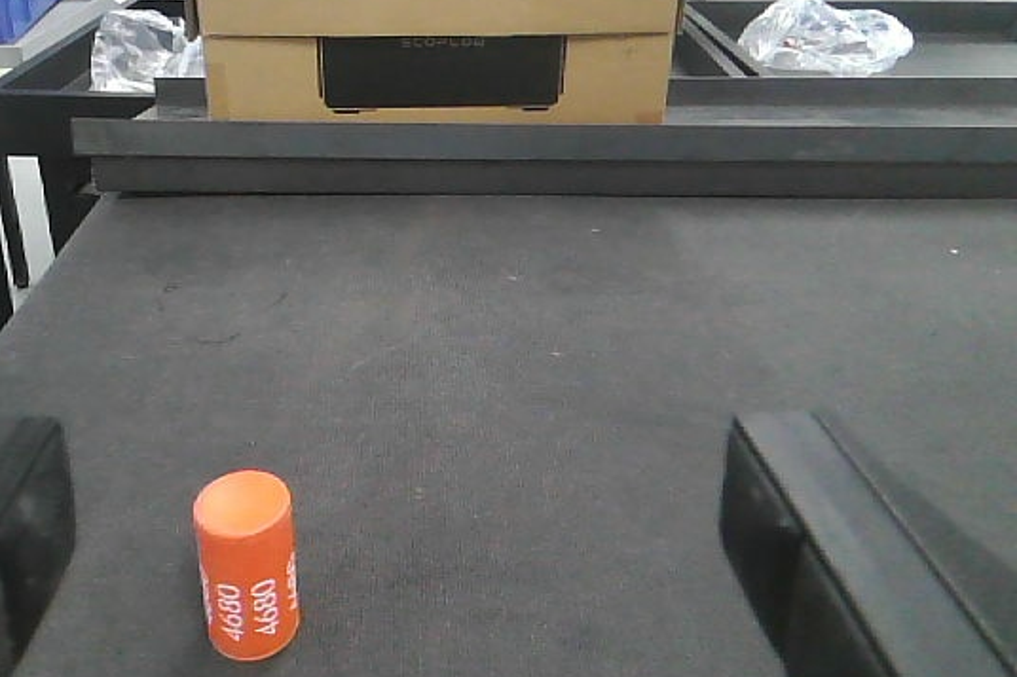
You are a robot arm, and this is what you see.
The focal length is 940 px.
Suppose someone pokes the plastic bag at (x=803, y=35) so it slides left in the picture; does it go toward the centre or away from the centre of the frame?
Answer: toward the centre
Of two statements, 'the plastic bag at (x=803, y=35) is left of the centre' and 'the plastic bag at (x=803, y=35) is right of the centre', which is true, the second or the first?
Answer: the second
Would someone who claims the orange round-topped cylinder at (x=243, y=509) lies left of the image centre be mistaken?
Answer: no
